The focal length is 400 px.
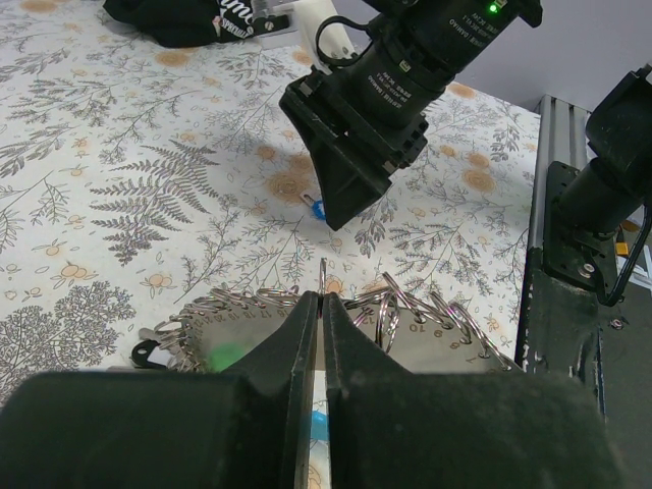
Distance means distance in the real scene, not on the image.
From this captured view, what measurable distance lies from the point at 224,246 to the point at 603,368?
318 mm

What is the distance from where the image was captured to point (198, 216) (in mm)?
336

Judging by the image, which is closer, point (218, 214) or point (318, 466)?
point (318, 466)

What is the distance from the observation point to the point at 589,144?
377 mm

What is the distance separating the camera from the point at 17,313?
25.4 centimetres

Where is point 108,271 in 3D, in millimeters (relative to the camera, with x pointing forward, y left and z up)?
(287, 160, -16)

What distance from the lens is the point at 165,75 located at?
1.524 feet

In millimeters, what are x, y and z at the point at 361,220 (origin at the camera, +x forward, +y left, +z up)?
(372, -30, 27)

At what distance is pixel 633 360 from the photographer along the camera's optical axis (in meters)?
0.320

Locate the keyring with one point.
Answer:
[402,306]

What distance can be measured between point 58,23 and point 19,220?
1.128 feet

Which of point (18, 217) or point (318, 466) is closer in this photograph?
point (318, 466)

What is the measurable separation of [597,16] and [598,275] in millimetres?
416

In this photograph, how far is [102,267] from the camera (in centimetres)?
28.7

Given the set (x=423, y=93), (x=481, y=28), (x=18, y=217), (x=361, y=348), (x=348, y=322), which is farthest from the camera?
(x=18, y=217)

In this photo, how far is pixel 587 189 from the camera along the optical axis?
1.269 ft

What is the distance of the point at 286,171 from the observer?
1.300 ft

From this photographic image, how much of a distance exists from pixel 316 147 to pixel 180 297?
0.485ft
